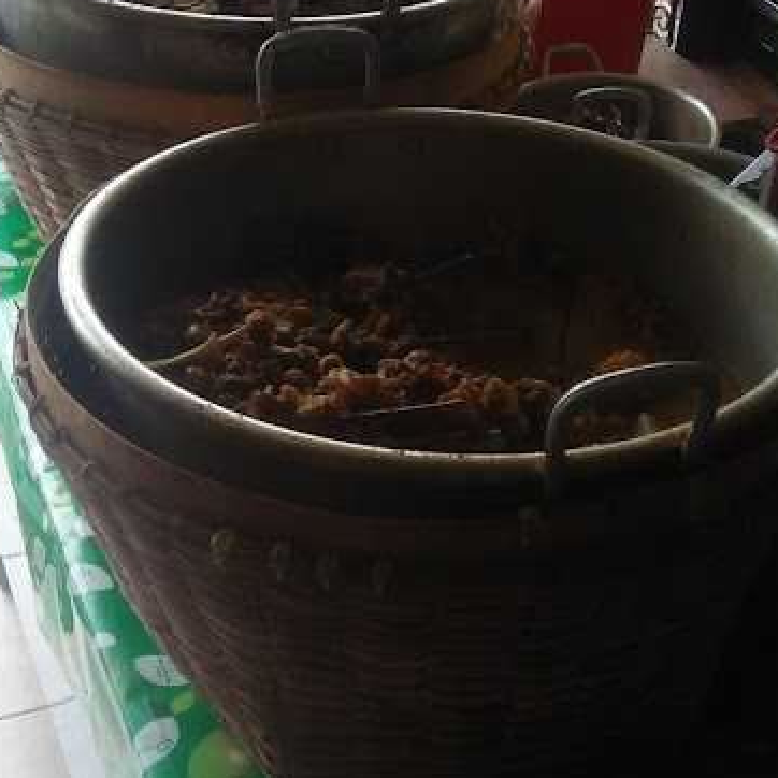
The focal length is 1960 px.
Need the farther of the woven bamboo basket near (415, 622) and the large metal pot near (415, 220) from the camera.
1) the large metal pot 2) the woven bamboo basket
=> 1)
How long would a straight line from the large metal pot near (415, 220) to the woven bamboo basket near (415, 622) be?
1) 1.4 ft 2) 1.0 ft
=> 1)
